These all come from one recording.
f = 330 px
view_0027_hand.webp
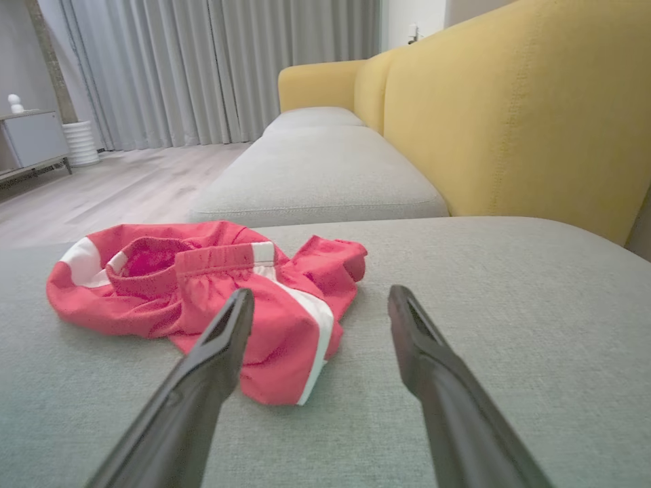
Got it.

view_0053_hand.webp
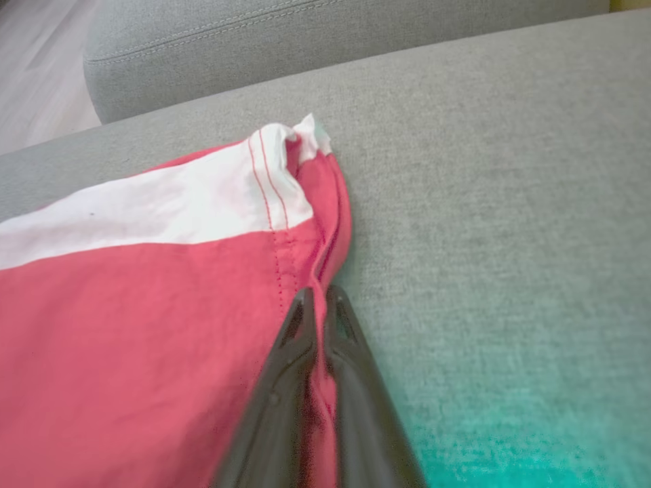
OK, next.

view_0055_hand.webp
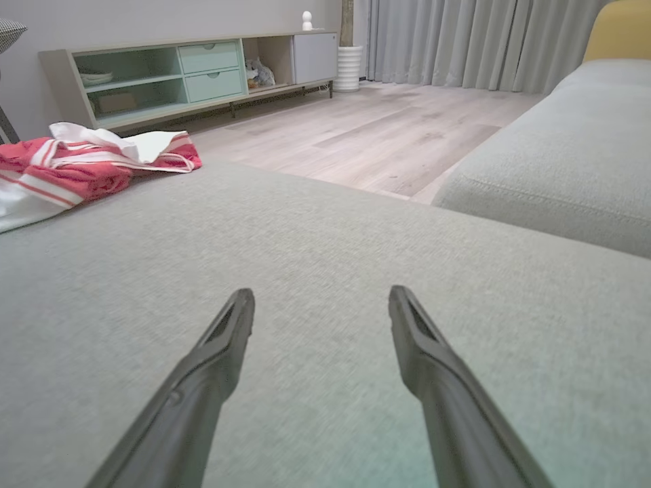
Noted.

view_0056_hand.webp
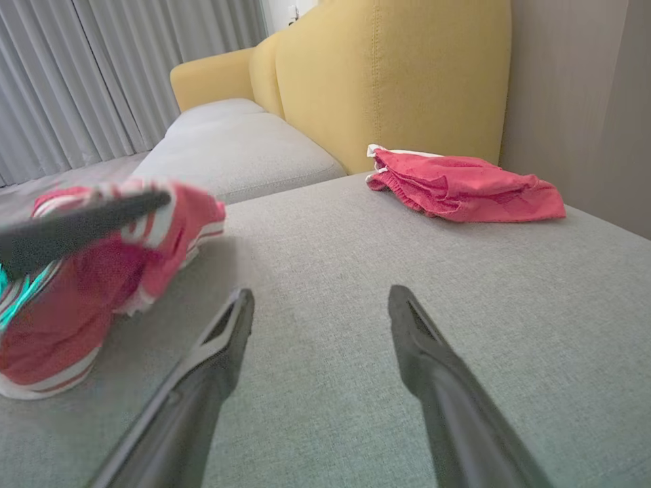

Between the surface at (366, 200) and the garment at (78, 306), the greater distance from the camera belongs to the surface at (366, 200).
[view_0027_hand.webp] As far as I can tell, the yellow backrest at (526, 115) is 21.9 inches from the camera.
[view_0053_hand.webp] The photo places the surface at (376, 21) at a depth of 12.2 inches.
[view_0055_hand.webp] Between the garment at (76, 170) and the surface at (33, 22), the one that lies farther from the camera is the surface at (33, 22).
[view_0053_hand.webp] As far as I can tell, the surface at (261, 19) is 12.8 inches from the camera.
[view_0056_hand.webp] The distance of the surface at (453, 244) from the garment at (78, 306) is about 11.9 inches.
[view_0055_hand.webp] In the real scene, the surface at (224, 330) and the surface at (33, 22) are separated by 92.6 inches, point to point.
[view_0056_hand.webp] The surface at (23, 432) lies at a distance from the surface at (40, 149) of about 162.0 inches.
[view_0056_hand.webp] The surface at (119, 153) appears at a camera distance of 135.0 inches.
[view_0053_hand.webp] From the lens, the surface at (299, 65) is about 13.2 inches away.
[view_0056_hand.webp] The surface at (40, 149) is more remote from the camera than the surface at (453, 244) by 113.7 inches.
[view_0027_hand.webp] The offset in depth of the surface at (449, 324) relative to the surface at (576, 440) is 3.3 inches.
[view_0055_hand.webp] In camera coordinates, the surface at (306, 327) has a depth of 7.2 inches.
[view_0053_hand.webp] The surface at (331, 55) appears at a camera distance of 13.0 inches.
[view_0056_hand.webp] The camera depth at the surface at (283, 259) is 12.7 inches.
